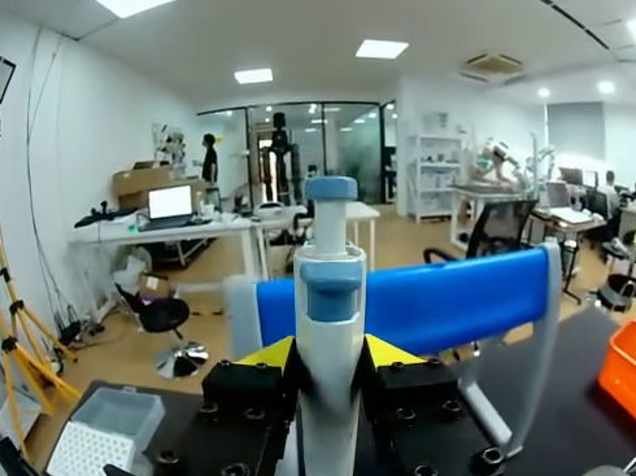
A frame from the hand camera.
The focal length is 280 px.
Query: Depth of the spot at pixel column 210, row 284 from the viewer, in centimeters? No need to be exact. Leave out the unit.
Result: 210
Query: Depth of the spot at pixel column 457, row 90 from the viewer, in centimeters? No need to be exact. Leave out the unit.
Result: 395
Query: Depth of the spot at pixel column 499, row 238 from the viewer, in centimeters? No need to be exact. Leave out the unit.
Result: 112
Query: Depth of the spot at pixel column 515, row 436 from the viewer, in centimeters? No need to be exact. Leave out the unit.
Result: 20
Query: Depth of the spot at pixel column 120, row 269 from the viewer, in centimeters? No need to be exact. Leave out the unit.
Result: 240
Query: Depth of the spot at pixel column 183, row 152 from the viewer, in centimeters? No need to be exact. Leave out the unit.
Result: 441
